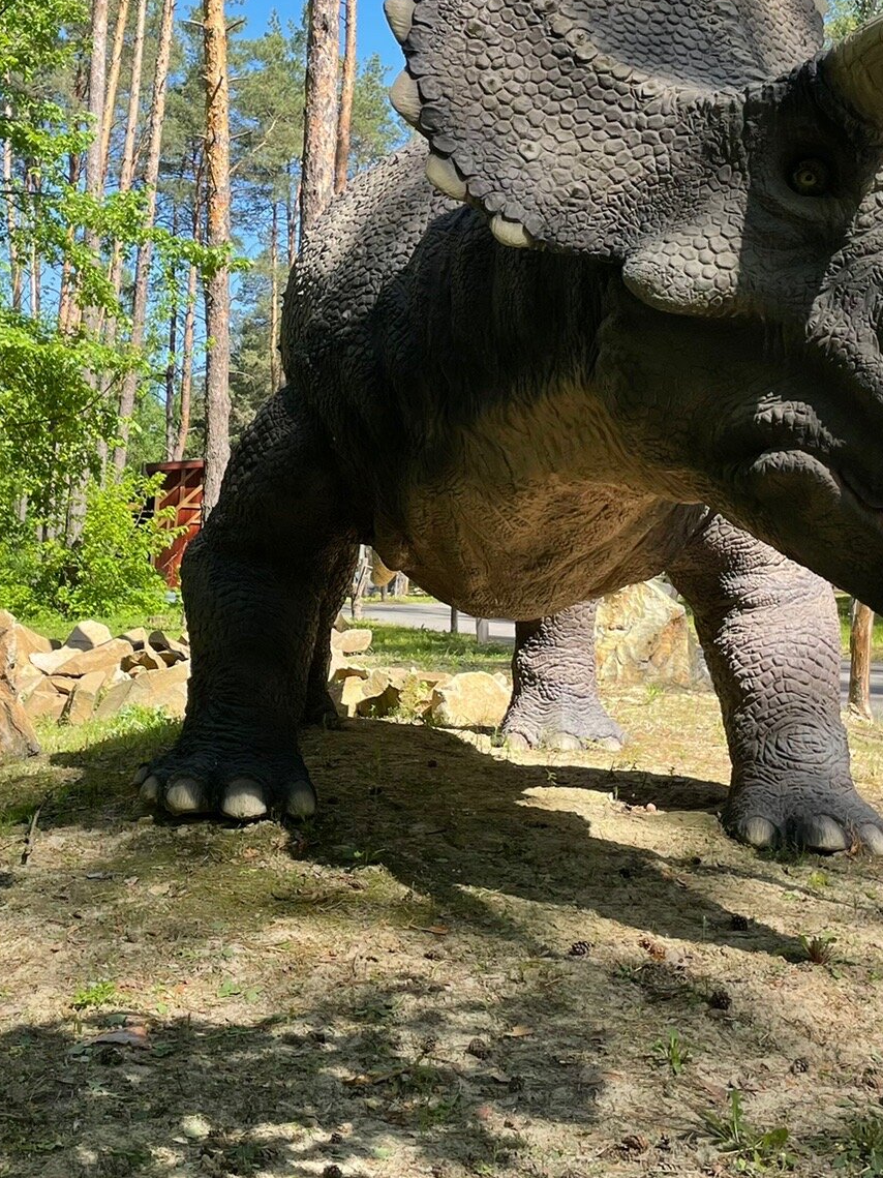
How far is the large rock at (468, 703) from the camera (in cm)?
677.3
